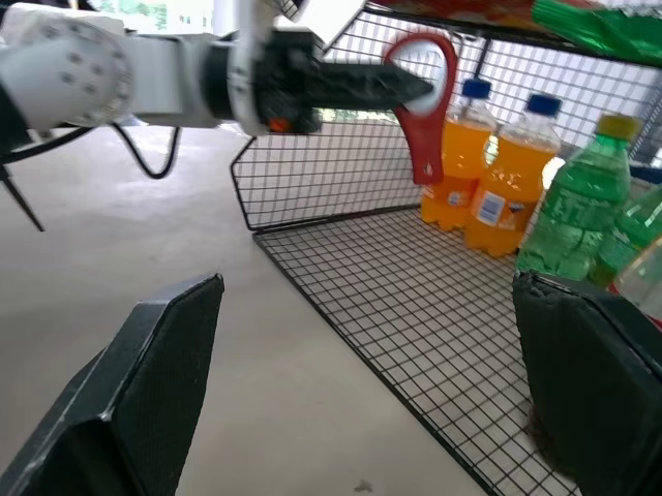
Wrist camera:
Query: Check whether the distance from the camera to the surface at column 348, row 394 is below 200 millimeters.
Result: nope
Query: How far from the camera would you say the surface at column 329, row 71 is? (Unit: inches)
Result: 9.4 inches
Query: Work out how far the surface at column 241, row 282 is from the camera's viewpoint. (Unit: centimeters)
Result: 32.1 centimeters
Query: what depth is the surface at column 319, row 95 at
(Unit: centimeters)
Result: 24.4 centimeters
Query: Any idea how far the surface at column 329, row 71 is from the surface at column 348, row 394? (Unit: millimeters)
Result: 192 millimeters
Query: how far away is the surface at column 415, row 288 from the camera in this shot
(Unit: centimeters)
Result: 35.2 centimeters
